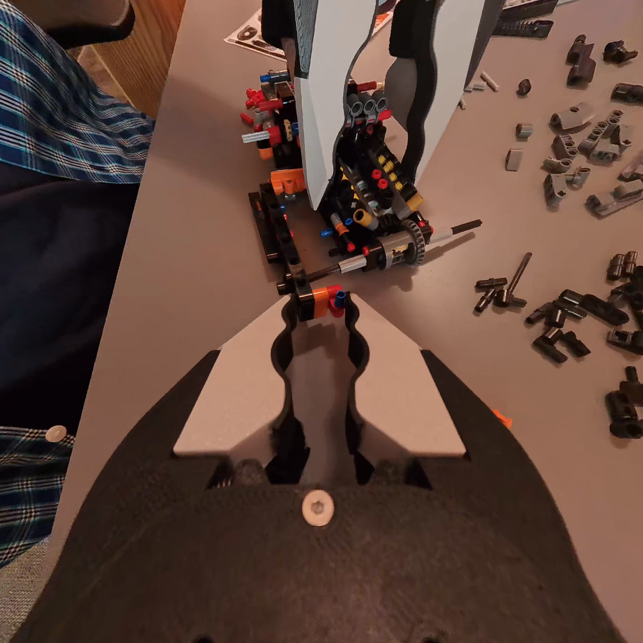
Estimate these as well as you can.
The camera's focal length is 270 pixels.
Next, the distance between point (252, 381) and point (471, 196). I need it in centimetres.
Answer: 19.8 cm
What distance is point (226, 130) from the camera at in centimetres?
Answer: 24.7 cm
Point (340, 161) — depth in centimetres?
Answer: 16.8 cm
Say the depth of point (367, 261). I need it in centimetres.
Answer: 16.0 cm
